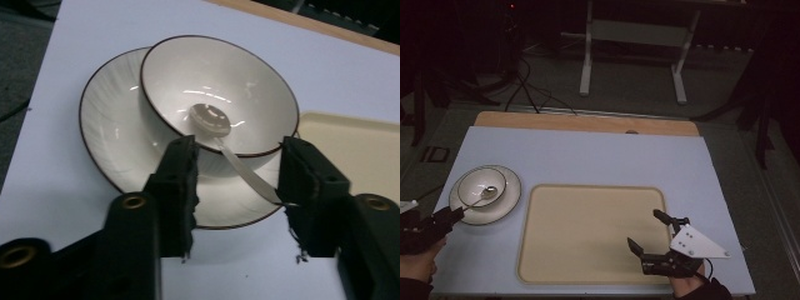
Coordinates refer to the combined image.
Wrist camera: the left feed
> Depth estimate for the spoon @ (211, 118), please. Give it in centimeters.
20.1cm.
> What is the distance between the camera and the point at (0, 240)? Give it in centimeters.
16.1cm.
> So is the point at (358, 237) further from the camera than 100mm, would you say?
Nope.
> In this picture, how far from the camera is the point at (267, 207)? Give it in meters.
0.196m.
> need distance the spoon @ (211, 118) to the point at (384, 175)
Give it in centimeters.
22.8cm.
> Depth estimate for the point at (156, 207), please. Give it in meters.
0.070m.
